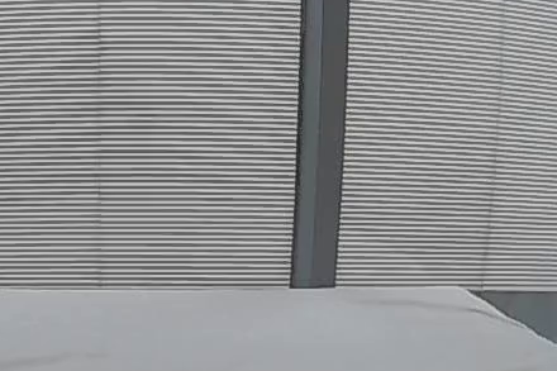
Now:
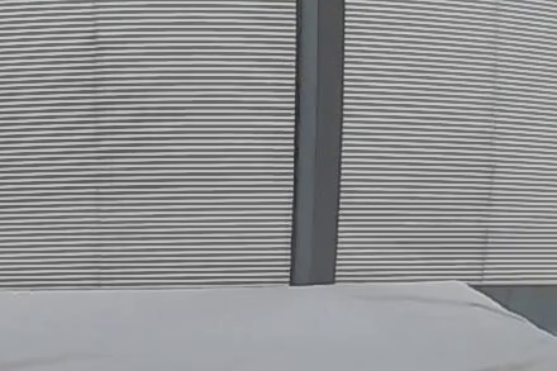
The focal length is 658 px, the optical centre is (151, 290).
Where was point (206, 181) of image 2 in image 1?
[209, 183]
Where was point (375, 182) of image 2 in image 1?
[377, 186]
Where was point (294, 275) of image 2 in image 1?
[295, 278]
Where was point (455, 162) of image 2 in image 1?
[457, 167]
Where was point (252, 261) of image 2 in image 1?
[253, 265]
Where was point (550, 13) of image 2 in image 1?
[554, 20]
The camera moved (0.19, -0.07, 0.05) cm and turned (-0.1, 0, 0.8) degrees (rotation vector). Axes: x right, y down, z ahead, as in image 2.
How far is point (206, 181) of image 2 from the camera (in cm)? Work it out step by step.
In image 1: (209, 183)
Lens distortion: small
Without the rotation = (209, 183) rotated by (0.1, 0, -0.8) degrees = (208, 181)
Disparity in x = 208 - 206 = 2 px, too small to triangulate
Depth by eye: about 158.5 cm
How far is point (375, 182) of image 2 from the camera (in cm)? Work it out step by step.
In image 1: (377, 186)
Lens distortion: too large to triangulate
Depth by eye: about 148.7 cm
